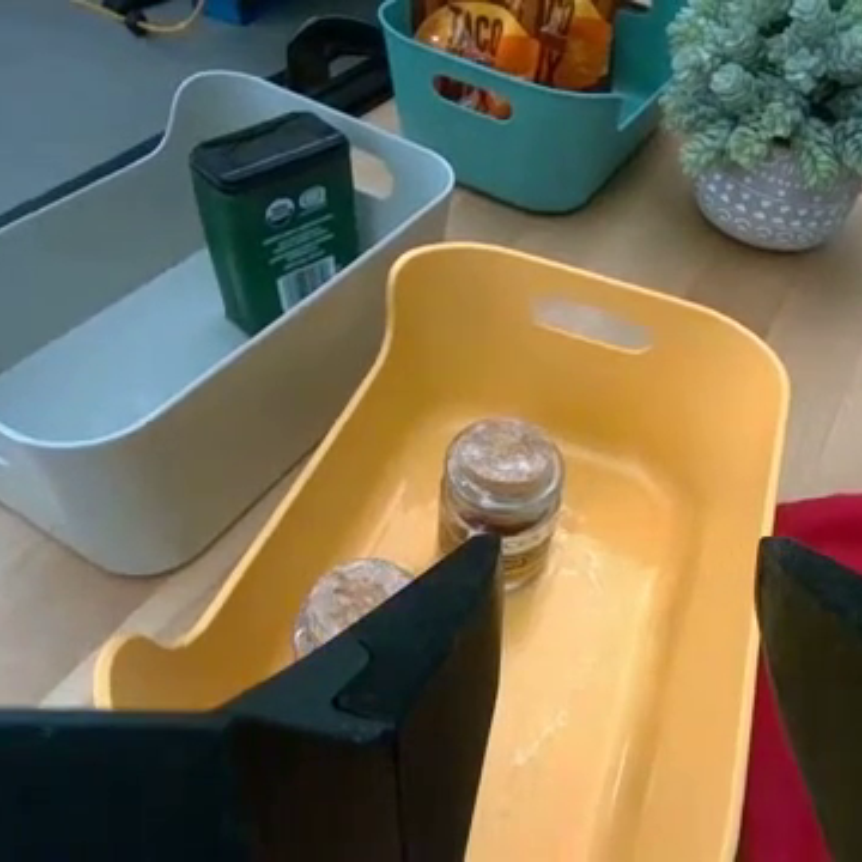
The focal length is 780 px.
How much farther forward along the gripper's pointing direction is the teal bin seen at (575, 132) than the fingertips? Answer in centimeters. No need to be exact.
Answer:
About 33 centimeters.
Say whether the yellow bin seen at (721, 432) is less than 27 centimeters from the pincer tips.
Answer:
Yep.
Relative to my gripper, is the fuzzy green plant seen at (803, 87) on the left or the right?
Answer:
Right.
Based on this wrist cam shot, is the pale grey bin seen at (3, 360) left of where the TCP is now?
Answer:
Yep.
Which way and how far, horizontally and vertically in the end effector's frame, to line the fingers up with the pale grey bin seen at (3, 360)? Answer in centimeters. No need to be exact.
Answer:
Left 23 centimeters, down 2 centimeters.
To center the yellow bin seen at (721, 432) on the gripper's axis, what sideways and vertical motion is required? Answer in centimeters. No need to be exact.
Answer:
Right 6 centimeters, down 4 centimeters.
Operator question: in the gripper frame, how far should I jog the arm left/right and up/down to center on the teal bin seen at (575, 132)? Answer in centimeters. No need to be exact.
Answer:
Right 1 centimeter, up 7 centimeters.
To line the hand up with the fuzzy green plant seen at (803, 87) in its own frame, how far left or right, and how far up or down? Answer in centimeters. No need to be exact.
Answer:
Right 11 centimeters, up 9 centimeters.
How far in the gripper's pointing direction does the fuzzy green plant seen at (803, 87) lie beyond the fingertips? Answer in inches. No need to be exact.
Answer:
About 12 inches.
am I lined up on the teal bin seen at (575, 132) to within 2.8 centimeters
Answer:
Nope.
